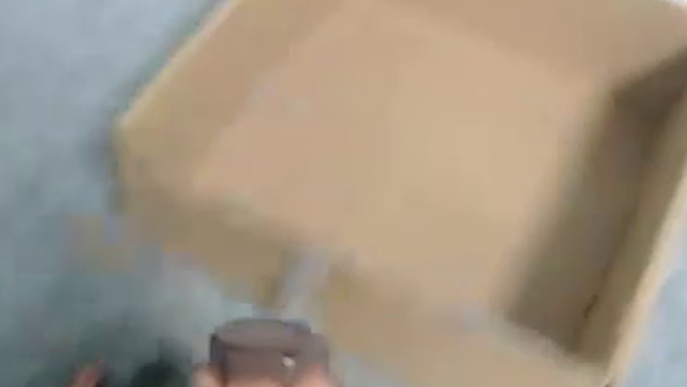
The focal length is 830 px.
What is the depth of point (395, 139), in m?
0.31
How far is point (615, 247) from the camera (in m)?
0.29
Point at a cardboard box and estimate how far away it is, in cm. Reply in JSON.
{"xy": [426, 100], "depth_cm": 32.0}
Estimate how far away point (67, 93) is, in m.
0.31
